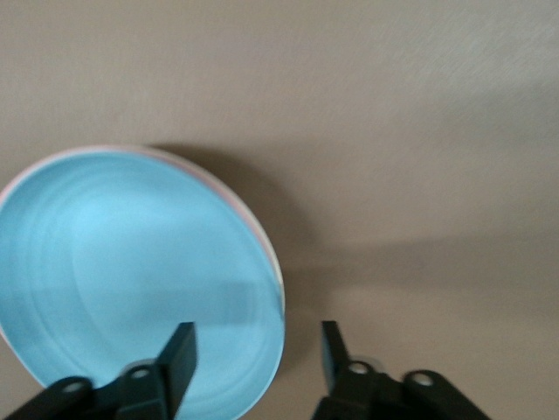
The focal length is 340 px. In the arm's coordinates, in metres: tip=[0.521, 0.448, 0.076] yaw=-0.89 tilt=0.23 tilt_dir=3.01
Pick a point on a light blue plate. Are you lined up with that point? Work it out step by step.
Light blue plate: at (127, 244)
Going straight down, the gripper lands at: (274, 293)
Error right in the picture: about -0.106 m
Error up in the picture: about 0.019 m
Picture right, in the arm's axes = (cos(yaw), sin(yaw)) = (cos(-0.89), sin(-0.89)) = (0.629, -0.777)
Picture up, in the arm's axes = (-sin(yaw), cos(yaw)) = (0.777, 0.629)
Move = error right * picture right + error up * picture up = -0.106 * (0.629, -0.777) + 0.019 * (0.777, 0.629) = (-0.052, 0.094) m
New position = tip + move = (0.521, 0.448) + (-0.052, 0.094) = (0.469, 0.542) m
Length of the move = sqrt((-0.052)^2 + 0.094^2) = 0.107 m
Lined up (within 0.02 m)? 0.107 >= 0.02, so no
